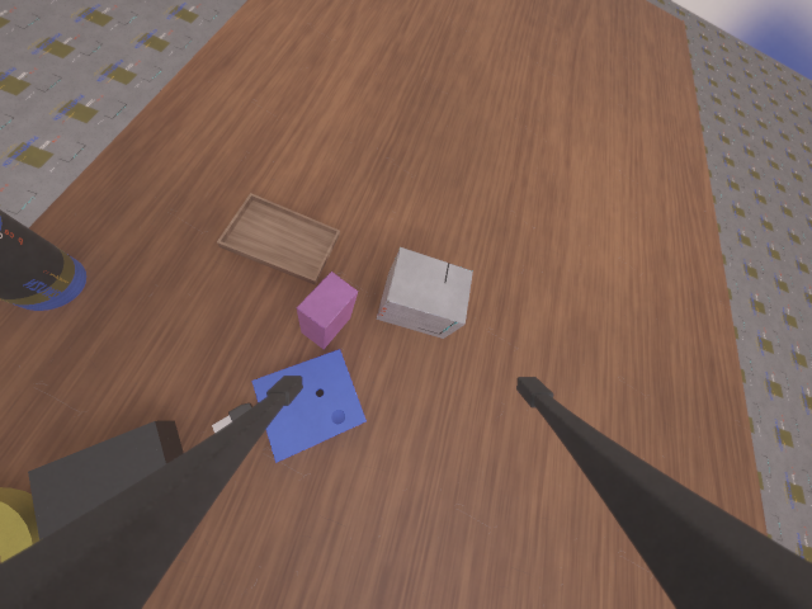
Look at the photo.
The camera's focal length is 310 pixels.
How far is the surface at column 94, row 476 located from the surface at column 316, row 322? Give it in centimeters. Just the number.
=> 18.1
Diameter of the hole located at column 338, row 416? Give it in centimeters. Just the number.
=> 1.3
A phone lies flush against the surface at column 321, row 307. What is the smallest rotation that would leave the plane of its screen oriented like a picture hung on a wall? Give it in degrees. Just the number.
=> 90
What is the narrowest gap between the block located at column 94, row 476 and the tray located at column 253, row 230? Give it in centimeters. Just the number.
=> 16.3
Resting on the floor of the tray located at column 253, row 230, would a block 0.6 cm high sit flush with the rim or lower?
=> yes
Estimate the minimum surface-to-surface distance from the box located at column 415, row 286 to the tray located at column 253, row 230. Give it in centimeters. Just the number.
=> 6.9
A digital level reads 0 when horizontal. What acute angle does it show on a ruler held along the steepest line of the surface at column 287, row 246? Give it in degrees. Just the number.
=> 0
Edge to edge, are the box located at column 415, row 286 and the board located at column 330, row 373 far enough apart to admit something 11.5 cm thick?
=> no
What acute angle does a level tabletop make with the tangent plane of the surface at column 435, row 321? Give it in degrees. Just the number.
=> 89
